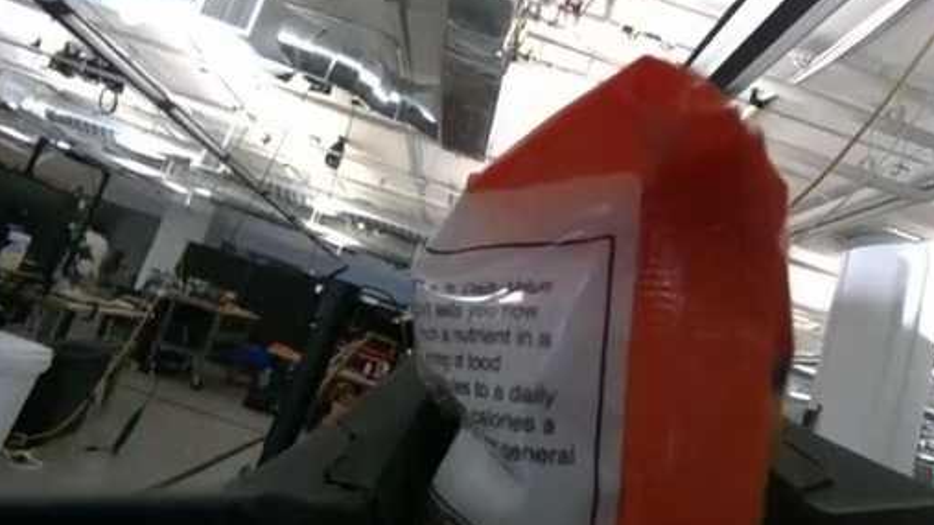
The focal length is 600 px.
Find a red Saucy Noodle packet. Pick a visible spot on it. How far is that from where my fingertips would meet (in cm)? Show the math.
Where the fingertips would meet: pixel (545, 370), depth ≈ 11.0 cm
Red Saucy Noodle packet: pixel (601, 268), depth ≈ 6.2 cm
Ahead = object depth - fingertip depth = 6.2 - 11.0 = -4.8 cm
Right of the fingertips ≈ 0.1 cm
Down from the fingertips ≈ -1.9 cm
Distance = √(ahead² + right² + down²) = √((-4.8)² + 0.1² + (-1.9)²) = 5.2 cm
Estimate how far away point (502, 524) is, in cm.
6.6
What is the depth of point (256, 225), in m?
5.43
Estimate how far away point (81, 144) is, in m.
5.13
